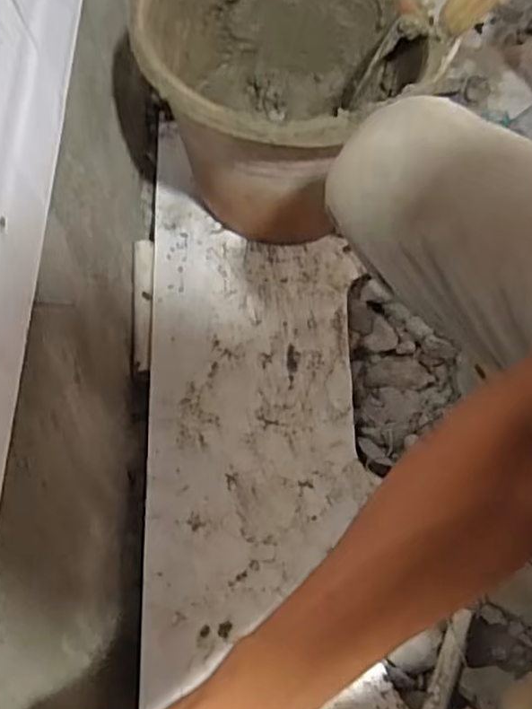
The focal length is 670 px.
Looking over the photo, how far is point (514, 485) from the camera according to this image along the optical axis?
318 mm

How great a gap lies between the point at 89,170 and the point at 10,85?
0.553 ft

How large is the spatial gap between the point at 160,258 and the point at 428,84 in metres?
0.34

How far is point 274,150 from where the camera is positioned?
63.4 cm

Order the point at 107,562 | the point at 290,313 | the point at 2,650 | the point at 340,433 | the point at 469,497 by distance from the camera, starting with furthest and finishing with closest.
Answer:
1. the point at 290,313
2. the point at 340,433
3. the point at 107,562
4. the point at 2,650
5. the point at 469,497

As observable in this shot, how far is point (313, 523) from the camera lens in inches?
25.13

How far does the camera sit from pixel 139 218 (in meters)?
0.84

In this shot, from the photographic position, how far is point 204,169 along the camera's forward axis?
2.467 ft

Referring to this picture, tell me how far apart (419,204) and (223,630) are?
400 mm

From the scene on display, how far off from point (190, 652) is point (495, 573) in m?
0.36

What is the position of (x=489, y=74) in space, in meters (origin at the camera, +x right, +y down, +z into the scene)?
(0.323, -0.397, 0.997)

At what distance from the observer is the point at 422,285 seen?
0.49m

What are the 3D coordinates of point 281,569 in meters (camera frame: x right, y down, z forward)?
(0.014, 0.204, 0.620)

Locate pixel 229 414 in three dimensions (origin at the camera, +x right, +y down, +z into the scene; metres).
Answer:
(-0.036, 0.063, 0.703)

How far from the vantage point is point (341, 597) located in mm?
315

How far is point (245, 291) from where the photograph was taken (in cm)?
78.3

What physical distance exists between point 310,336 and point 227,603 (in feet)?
0.98

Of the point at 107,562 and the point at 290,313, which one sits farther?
the point at 290,313

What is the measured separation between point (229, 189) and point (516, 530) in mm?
511

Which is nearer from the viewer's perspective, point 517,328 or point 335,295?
point 517,328

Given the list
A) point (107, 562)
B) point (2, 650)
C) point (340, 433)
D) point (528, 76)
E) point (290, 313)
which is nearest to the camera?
point (2, 650)

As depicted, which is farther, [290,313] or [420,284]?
[290,313]

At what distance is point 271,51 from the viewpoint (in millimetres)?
836
